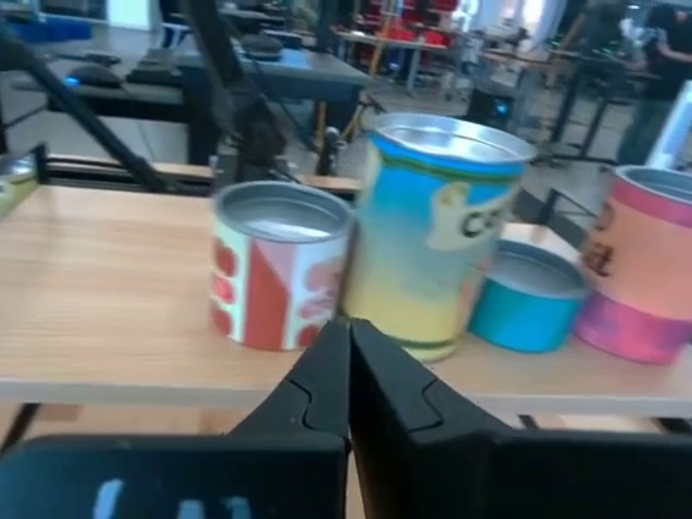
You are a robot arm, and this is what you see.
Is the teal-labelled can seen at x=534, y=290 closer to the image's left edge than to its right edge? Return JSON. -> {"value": "no"}
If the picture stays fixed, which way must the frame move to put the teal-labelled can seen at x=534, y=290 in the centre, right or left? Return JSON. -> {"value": "right"}
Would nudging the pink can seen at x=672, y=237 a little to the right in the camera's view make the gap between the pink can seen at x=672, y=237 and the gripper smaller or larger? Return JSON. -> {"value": "larger"}
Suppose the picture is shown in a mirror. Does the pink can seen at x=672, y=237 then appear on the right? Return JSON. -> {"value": "no"}
